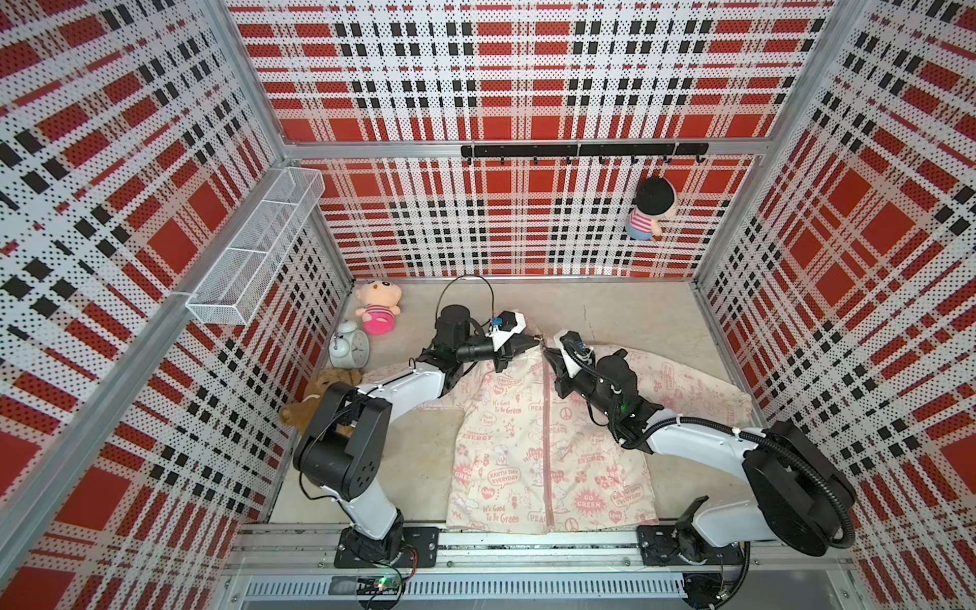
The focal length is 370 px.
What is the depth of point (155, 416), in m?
0.597
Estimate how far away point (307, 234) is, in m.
1.054
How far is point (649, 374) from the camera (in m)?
0.927
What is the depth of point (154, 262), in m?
0.599
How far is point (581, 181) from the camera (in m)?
1.015
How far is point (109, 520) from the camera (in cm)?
53.0
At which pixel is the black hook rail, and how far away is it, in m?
(501, 150), 0.895 m
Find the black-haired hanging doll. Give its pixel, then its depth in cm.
(656, 196), 93.9 cm
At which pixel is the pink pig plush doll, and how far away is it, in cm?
(380, 300), 110.3 cm
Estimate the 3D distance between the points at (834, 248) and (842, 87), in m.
0.322
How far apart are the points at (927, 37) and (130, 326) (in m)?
1.318
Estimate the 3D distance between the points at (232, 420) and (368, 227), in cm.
61.5
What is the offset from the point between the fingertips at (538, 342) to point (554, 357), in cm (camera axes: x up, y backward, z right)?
-3.0, 2.5, 3.2
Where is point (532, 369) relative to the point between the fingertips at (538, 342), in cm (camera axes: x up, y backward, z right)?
-6.8, -6.3, -0.7
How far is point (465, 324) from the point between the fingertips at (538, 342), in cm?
18.4
